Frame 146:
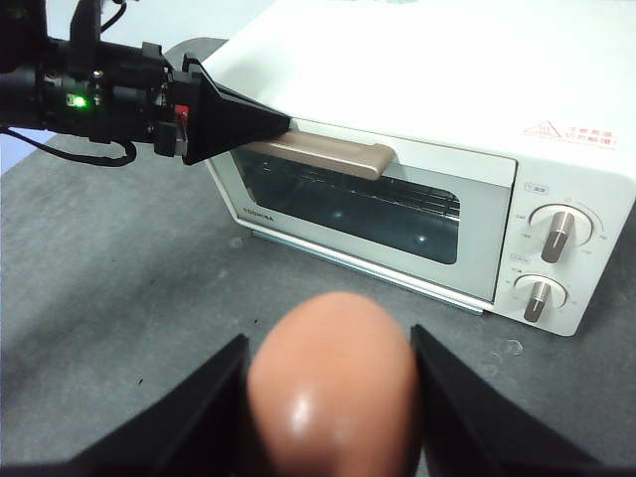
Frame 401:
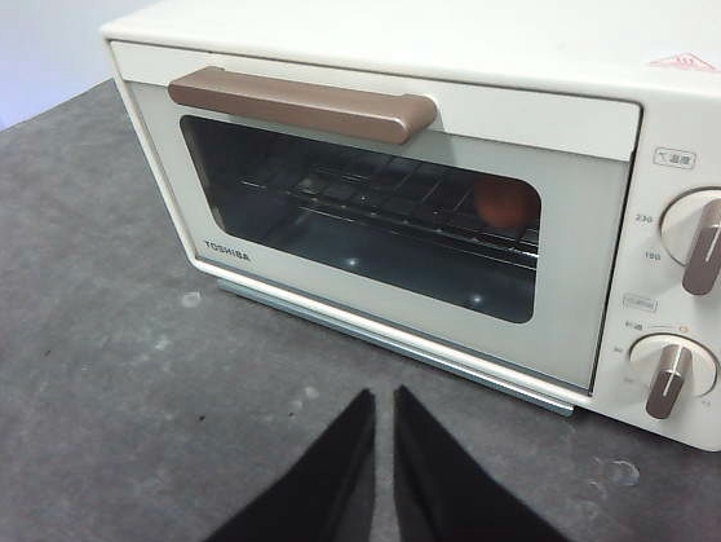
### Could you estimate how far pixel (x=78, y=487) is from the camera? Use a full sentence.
From where the picture was taken, pixel (x=78, y=487) is about 34.0 cm away.

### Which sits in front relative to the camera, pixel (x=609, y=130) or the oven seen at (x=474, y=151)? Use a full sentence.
Looking at pixel (x=609, y=130) and the oven seen at (x=474, y=151), the camera sits closer to pixel (x=609, y=130).

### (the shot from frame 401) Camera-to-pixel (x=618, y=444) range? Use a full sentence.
The camera sees pixel (x=618, y=444) at a depth of 31.8 cm.

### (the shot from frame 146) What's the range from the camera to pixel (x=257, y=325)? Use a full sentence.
The distance from the camera to pixel (x=257, y=325) is 45.7 cm.

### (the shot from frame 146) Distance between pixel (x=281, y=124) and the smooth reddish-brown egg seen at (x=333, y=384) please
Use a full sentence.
Pixel (x=281, y=124) and the smooth reddish-brown egg seen at (x=333, y=384) sit about 27.1 cm from each other.

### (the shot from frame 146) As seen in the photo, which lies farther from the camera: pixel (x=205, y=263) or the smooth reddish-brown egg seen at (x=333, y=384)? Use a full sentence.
For pixel (x=205, y=263) versus the smooth reddish-brown egg seen at (x=333, y=384), the deeper object is pixel (x=205, y=263).

